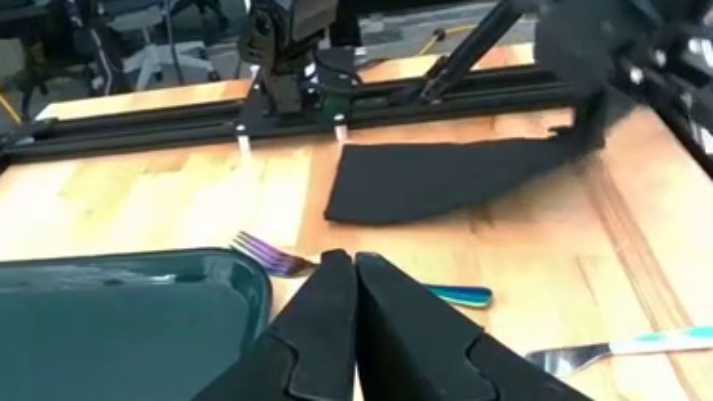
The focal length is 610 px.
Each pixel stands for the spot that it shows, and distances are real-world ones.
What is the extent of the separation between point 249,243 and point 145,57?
304.9 cm

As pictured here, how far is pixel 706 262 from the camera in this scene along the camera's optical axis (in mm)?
453

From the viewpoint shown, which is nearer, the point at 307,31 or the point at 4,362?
the point at 4,362

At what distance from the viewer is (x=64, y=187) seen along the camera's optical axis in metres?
0.663

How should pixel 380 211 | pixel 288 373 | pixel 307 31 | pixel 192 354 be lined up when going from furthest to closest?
1. pixel 307 31
2. pixel 380 211
3. pixel 192 354
4. pixel 288 373

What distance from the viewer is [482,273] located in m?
0.467

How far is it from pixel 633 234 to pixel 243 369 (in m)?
0.473

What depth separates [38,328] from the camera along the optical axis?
0.460 meters

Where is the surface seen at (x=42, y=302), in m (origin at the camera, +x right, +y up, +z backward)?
(-0.264, -0.086, -0.486)

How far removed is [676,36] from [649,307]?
0.171 m

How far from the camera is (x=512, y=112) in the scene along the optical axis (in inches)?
26.16

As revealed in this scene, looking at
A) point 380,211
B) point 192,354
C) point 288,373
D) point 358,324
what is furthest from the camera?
point 380,211

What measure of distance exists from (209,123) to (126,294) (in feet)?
0.950

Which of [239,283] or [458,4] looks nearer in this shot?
[239,283]

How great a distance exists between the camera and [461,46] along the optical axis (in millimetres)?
663

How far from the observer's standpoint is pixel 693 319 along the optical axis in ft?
1.351

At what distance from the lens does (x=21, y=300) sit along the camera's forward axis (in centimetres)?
49.1

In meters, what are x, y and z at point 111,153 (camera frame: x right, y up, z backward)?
(-0.301, 0.057, -0.714)

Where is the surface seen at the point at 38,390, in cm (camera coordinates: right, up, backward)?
(-22.4, -13.5, -40.8)

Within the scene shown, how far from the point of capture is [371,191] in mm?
569

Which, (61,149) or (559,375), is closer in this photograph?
(559,375)

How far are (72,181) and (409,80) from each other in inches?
16.17

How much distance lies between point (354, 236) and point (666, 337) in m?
0.232
